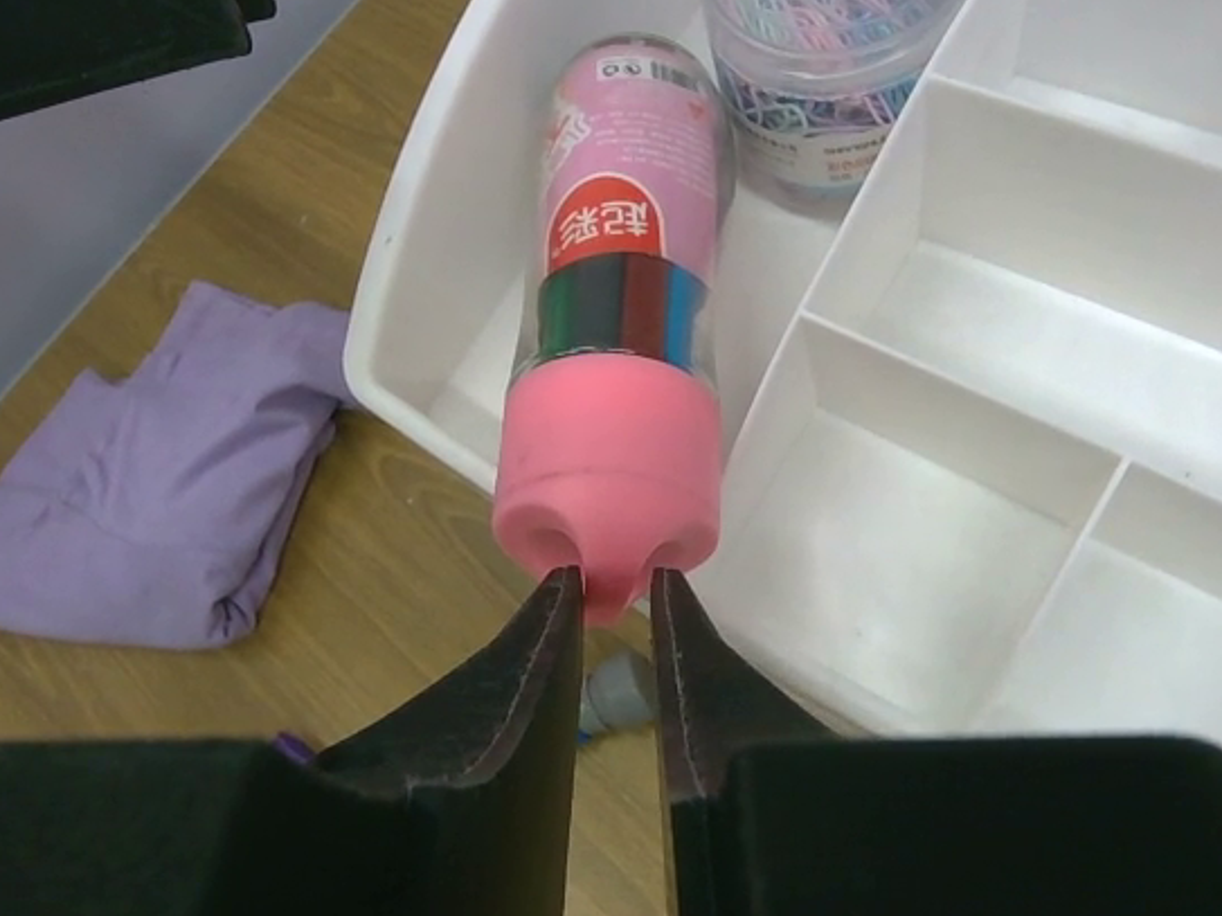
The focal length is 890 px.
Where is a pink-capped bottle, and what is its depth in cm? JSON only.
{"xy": [608, 480], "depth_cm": 14.8}
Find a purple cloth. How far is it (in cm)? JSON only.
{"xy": [133, 525], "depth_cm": 45.4}
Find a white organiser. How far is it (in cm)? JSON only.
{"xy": [1058, 367], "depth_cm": 20.1}
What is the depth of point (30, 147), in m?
0.54
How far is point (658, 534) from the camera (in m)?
0.15
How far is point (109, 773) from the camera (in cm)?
3.4
